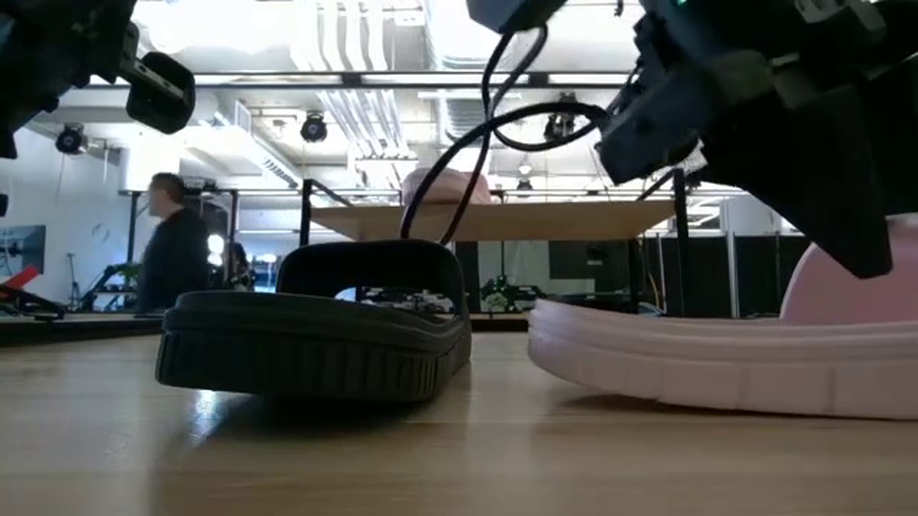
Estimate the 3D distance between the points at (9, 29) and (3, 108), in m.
0.072
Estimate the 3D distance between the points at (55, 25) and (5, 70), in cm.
6.7
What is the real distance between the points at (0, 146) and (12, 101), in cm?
5.3
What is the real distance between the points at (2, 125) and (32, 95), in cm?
5.5
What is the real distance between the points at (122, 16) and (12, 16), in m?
0.067
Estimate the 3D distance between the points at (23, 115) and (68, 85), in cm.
5.7
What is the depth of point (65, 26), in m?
0.316
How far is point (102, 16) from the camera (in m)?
0.340
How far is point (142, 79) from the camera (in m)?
0.389
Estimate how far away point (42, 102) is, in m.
0.365
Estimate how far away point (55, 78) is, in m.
0.349
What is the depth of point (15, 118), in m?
0.379
